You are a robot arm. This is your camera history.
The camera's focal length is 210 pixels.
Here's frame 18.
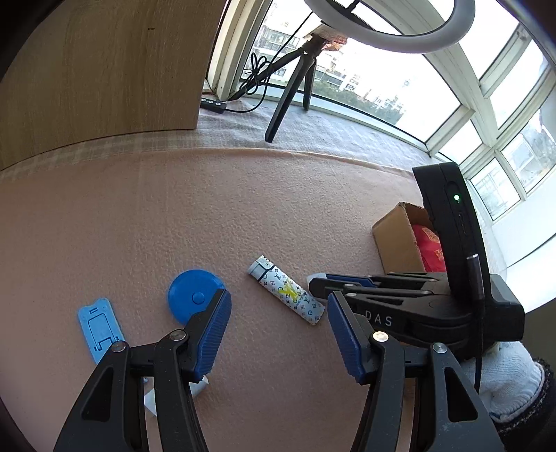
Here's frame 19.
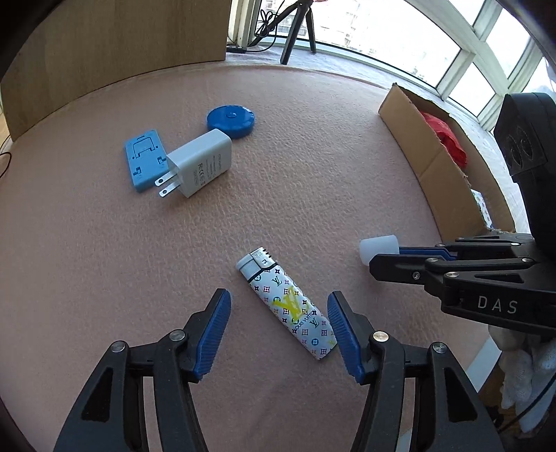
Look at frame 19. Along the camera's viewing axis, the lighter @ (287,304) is thirteen centimetres out.
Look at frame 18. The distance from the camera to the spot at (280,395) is fifteen centimetres.
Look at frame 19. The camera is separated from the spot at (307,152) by twenty centimetres.
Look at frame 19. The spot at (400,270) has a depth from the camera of twelve centimetres.
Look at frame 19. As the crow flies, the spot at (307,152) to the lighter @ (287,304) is fifteen centimetres.
